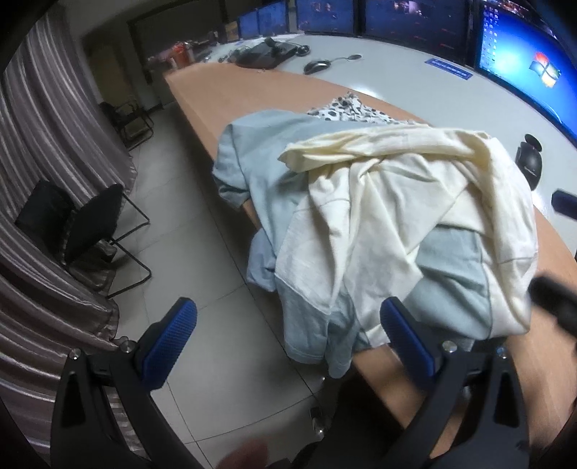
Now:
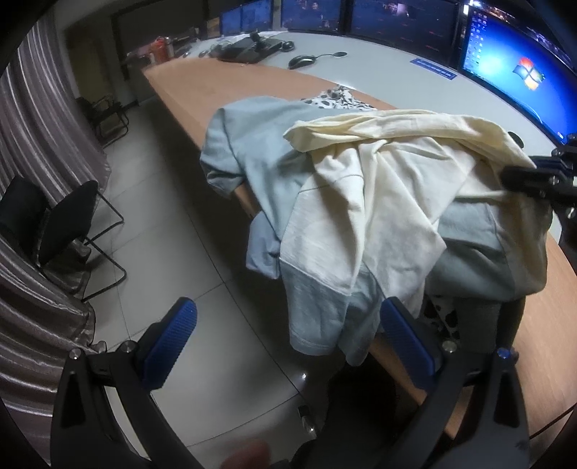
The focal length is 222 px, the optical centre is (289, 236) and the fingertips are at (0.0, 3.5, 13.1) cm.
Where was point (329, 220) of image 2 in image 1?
[317, 241]
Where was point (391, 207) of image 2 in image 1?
[370, 233]
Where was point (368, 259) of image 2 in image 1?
[347, 282]
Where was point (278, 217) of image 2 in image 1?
[275, 234]
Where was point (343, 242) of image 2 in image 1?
[327, 263]
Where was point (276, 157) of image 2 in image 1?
[276, 175]
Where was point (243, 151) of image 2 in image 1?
[249, 168]
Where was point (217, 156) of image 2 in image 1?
[227, 171]
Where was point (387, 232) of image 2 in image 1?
[365, 257]
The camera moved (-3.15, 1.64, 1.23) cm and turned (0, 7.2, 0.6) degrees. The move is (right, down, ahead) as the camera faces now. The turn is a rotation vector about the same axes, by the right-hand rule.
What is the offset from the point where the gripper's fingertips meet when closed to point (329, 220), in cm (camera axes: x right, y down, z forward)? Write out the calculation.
Same point in image 1: (317, 241)
Lens distortion: small
Without the rotation = (317, 241) rotated by (0, -7.2, -0.6) degrees = (289, 241)
Disparity in x = 289 - 329 = -40 px
Pixels from centre = 289 - 289 = 0 px
Depth = (focal length * move right - pixels from centre * move ahead) / disparity = (222 * (-3.15) - 0 * 1.23) / (-40) = (-699.3 - 0) / (-40) = -699.3 / (-40) = 17.5 cm
Right of the camera = (x - centre x) * depth / focal length = (329 - 289) * 17.5 / 222 = 3.2 cm
Down from the camera = (y - centre y) * depth / focal length = (220 - 236) * 17.5 / 222 = -1.3 cm
From the fingertips = (right, down, depth) - fingertips = (3.2, -1.3, 17.5) - (0.0, 3.5, 13.1) = (3.2, -4.8, 4.4) cm
Between the fingers? no
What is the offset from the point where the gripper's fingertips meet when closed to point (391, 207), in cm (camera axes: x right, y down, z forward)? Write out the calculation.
Same point in image 1: (370, 233)
Lens distortion: too large to triangulate
Depth ~ 13.7 cm
Right of the camera ~ 6.8 cm
Down from the camera ~ -1.9 cm
From the fingertips = (right, down, depth) - fingertips = (6.8, -1.9, 13.7) - (0.0, 3.5, 13.1) = (6.8, -5.4, 0.6) cm
Between the fingers? no
